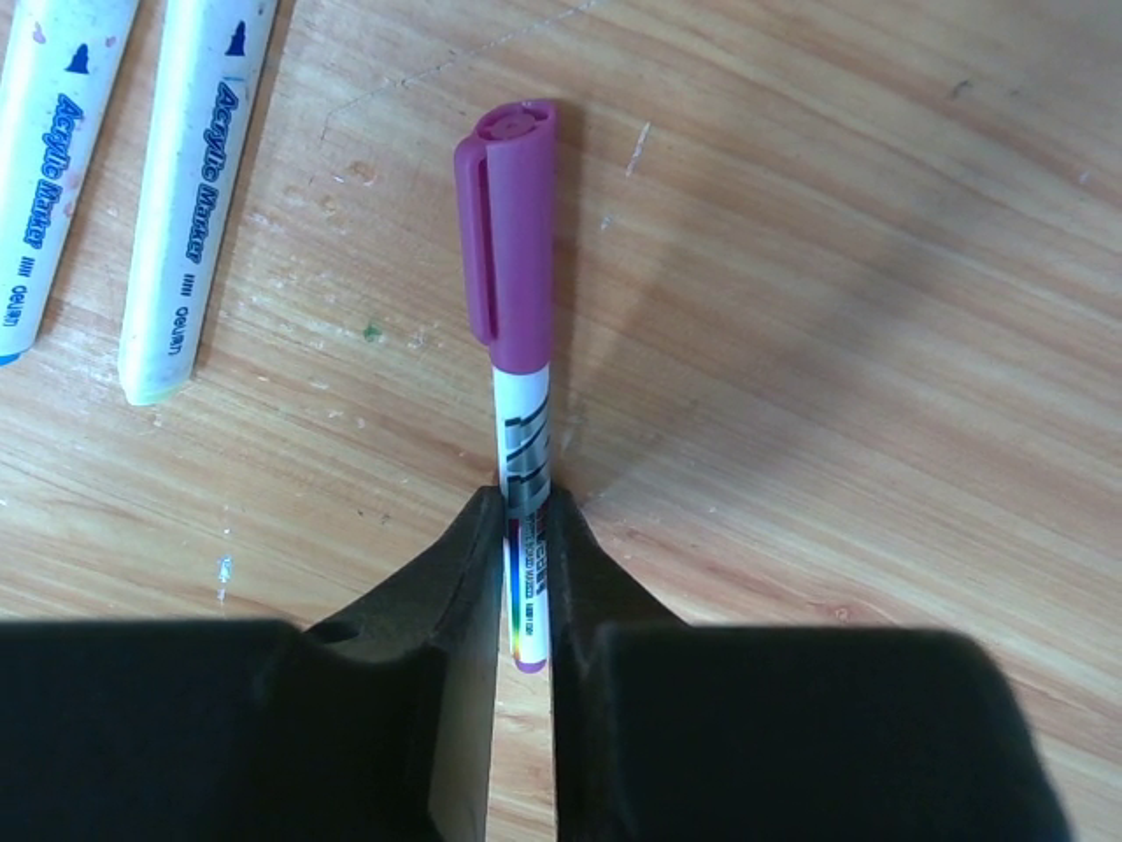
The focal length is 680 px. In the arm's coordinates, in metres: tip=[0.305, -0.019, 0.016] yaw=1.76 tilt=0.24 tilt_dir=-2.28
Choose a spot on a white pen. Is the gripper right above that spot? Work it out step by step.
White pen: at (216, 39)
Spot straight below the gripper: (528, 497)
Offset right in the picture ≈ -0.038 m
Offset up in the picture ≈ 0.092 m
Picture right, in the arm's axes = (cos(yaw), sin(yaw)) = (cos(1.76), sin(1.76)) = (-0.188, 0.982)
Picture up, in the arm's axes = (-sin(yaw), cos(yaw)) = (-0.982, -0.188)
Move = offset right × picture right + offset up × picture up = -0.038 × (-0.188, 0.982) + 0.092 × (-0.982, -0.188) = (-0.083, -0.055) m
Target = tip + move = (0.305, -0.019) + (-0.083, -0.055) = (0.222, -0.074) m
Distance to move = √((-0.083)² + (-0.055)²) = 0.100 m
Lined up (within 0.02 m)? 0.100 ≥ 0.02, so no
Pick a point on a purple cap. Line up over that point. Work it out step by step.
Purple cap: at (504, 162)
Spot straight below the gripper: (528, 497)
Offset right in the picture ≈ 0.000 m
Offset up in the picture ≈ 0.077 m
Picture right, in the arm's axes = (cos(yaw), sin(yaw)) = (cos(1.76), sin(1.76)) = (-0.188, 0.982)
Picture up, in the arm's axes = (-sin(yaw), cos(yaw)) = (-0.982, -0.188)
Move = offset right × picture right + offset up × picture up = 0.000 × (-0.188, 0.982) + 0.077 × (-0.982, -0.188) = (-0.076, -0.014) m
Target = tip + move = (0.305, -0.019) + (-0.076, -0.014) = (0.229, -0.033) m
Distance to move = √((-0.076)² + (-0.014)²) = 0.077 m
Lined up before the move (within 0.02 m)? 0.077 ≥ 0.02, so no
